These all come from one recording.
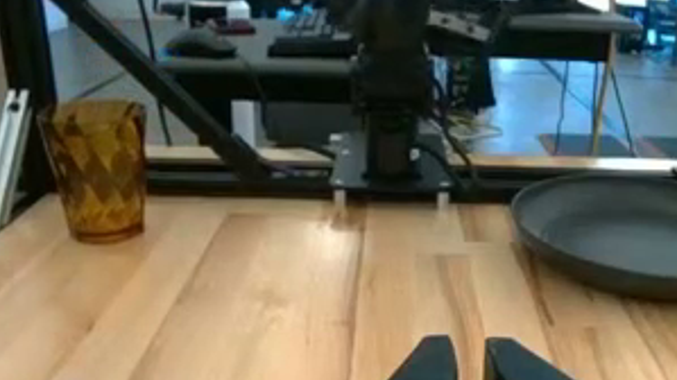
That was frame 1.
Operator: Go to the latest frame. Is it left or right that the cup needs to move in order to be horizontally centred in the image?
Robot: right
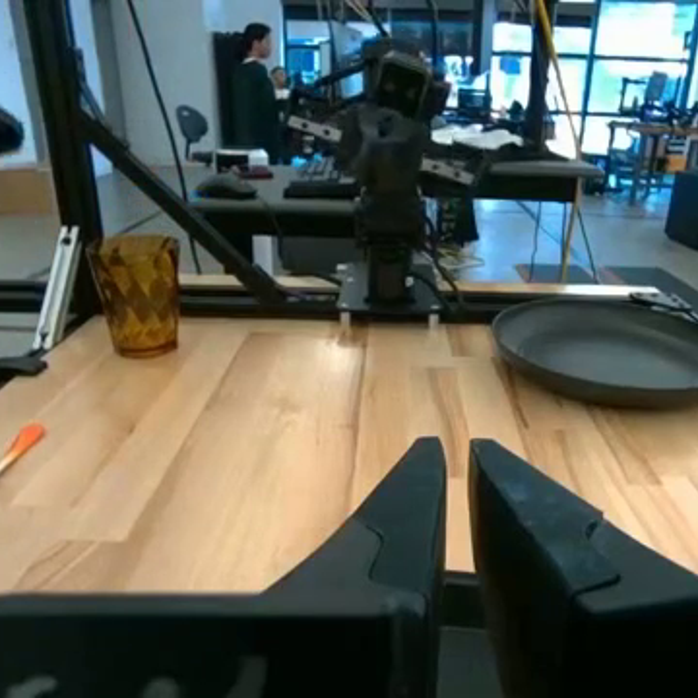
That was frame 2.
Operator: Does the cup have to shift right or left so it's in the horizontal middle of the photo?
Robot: right
